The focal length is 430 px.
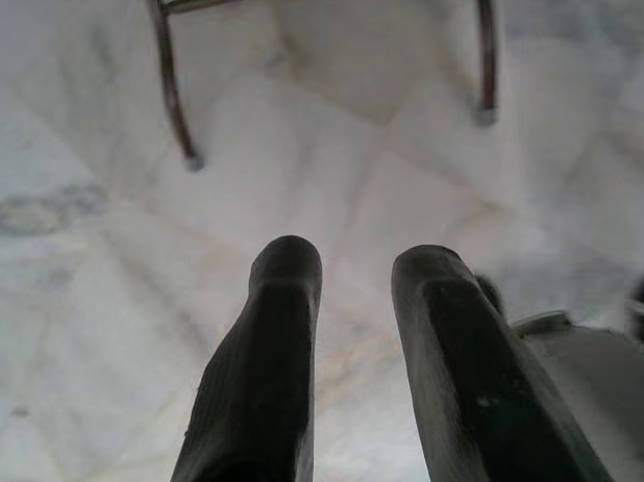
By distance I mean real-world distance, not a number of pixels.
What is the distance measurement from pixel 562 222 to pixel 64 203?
0.806 meters

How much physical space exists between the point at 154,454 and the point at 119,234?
0.371m

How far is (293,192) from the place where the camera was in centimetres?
66.4

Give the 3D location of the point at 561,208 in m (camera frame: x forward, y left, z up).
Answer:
(0.599, -0.341, 0.046)

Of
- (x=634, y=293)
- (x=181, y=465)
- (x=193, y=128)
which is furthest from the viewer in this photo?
(x=193, y=128)

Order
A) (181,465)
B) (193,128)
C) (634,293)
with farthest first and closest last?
(193,128)
(634,293)
(181,465)

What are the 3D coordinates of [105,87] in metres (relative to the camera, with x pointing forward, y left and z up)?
(0.753, 0.384, 0.272)

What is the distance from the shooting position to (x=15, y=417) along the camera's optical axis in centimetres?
76.3

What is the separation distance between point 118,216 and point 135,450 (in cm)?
39.5

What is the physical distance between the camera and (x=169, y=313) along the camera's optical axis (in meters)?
0.698

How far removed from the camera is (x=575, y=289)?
23.42 inches

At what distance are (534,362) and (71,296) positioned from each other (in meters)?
0.819

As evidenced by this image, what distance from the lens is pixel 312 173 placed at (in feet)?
2.164

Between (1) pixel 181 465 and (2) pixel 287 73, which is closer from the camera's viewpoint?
(1) pixel 181 465

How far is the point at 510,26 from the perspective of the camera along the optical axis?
24.10 inches

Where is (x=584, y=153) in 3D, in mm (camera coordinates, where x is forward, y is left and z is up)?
(596, -372, 124)

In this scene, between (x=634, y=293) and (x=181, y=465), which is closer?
(x=181, y=465)

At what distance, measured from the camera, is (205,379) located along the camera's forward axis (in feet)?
0.222

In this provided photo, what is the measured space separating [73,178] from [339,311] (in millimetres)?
517

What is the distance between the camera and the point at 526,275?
0.606m

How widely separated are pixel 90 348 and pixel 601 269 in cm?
81.5

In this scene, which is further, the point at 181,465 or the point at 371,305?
the point at 371,305

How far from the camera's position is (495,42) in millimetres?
535
